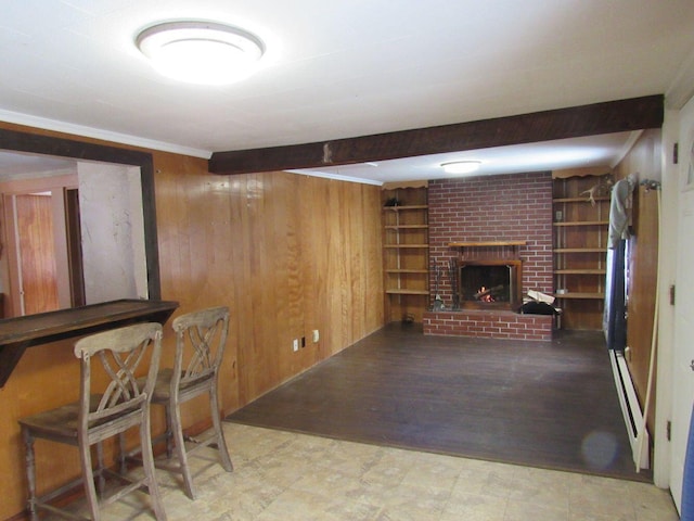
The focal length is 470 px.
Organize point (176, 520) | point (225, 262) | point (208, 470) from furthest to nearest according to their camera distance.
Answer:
point (225, 262) > point (208, 470) > point (176, 520)

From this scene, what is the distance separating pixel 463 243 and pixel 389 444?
13.0ft

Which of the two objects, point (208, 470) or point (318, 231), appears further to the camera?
point (318, 231)

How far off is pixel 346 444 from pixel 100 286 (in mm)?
2047

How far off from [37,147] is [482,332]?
5.39 metres

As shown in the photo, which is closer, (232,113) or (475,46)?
(475,46)

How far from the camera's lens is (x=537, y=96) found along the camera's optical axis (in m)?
2.32

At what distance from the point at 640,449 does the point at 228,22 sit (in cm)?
309

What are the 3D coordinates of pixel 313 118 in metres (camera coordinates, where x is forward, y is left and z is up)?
(2.66, 0.19, 0.80)

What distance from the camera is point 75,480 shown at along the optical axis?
271 centimetres

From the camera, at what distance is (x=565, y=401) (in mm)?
3887

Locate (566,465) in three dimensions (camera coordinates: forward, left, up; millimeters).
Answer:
(2852, -1336, -1244)

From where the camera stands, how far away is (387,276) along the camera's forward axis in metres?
7.35

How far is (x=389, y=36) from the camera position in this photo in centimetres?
156

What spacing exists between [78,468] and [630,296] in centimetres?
411

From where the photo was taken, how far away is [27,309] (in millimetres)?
4680

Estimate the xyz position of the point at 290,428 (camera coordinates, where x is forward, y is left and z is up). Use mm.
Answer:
(3566, 433, -1275)

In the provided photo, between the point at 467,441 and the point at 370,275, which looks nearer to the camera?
the point at 467,441

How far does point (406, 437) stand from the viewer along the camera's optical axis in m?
3.32

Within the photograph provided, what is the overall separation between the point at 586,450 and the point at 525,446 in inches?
14.5

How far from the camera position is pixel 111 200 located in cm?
322

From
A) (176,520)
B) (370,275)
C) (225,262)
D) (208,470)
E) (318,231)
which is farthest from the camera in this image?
(370,275)

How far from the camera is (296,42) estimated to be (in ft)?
5.23
